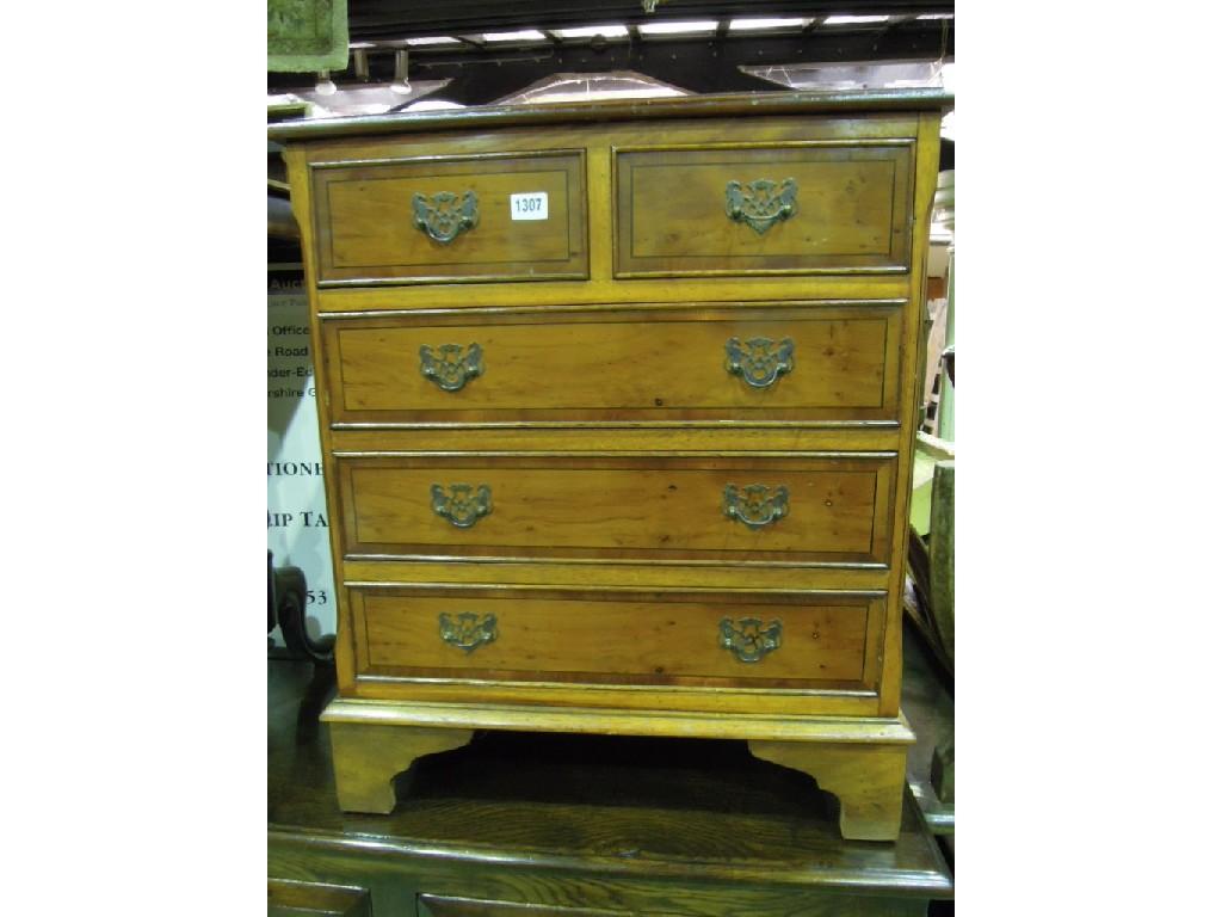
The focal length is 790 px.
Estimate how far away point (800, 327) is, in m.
0.69
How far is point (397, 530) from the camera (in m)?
0.76
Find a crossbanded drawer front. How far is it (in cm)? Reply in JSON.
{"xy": [621, 367], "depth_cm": 71.4}
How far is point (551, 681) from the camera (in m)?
0.77
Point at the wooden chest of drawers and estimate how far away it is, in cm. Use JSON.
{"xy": [621, 426], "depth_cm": 72.0}
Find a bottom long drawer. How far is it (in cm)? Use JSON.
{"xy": [616, 638], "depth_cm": 76.0}
